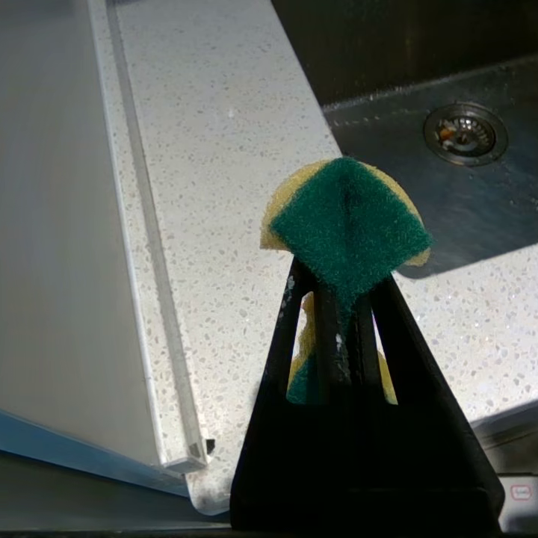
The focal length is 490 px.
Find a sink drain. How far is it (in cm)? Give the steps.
Location: (465, 133)
Edge pixels: (424, 134), (506, 134)
Apparent span = 506 − 424 = 82 px
Real span ≈ 11.6 cm
Depth = focal length × real span ÷ apparent span = 490 × 11.6 ÷ 82 = 69.3 cm
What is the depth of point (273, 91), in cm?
44.0
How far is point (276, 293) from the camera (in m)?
0.342
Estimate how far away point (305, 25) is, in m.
0.594
